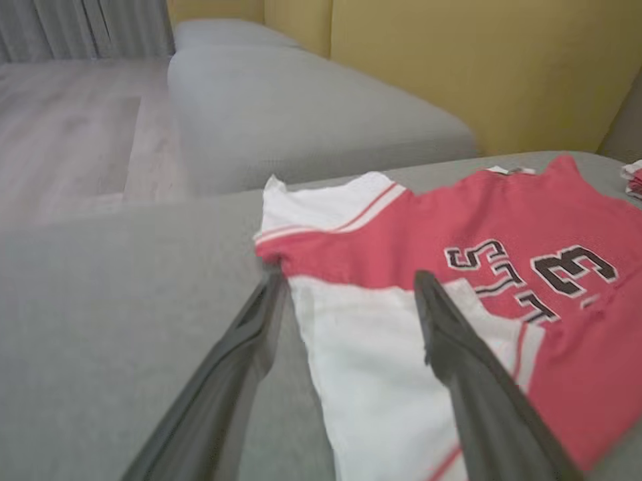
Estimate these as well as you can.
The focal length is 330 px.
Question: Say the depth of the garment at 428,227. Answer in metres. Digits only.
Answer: 0.276

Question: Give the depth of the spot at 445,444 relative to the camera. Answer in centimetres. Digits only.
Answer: 13.7

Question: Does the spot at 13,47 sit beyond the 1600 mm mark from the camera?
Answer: yep

